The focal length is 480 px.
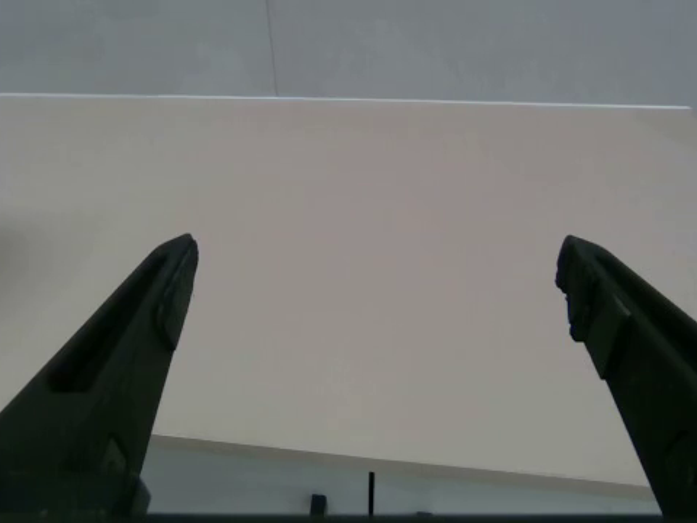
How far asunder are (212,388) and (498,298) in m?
0.221

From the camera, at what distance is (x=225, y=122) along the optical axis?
2.100 ft

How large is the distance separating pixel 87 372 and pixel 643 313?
0.101 meters

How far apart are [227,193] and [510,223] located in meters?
0.283

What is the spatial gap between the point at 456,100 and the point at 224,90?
1.190 feet

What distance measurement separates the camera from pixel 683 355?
0.081 m

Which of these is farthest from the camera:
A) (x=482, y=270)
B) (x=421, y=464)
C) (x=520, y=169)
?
(x=520, y=169)

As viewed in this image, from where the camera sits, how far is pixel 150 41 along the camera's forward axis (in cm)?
72.0

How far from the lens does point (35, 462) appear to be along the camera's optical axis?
2.40 inches

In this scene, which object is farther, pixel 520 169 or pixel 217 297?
pixel 520 169

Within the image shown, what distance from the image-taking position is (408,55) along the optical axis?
27.42 inches

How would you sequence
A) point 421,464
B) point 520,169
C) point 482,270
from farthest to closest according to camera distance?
1. point 520,169
2. point 482,270
3. point 421,464

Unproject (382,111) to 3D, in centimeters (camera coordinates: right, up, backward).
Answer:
(4.9, 21.6, -68.4)

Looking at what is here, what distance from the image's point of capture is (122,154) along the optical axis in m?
0.550

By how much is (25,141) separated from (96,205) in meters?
0.206

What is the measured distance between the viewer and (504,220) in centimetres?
46.0

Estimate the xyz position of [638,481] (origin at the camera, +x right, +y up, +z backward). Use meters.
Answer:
(0.164, -0.125, -0.267)

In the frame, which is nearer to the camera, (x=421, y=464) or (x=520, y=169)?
(x=421, y=464)

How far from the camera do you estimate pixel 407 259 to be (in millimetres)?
408

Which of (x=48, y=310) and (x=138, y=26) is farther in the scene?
(x=138, y=26)

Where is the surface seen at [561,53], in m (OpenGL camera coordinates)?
(0.302, 0.296, -0.672)

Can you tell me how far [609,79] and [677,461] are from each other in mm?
755

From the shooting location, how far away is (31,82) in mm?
777
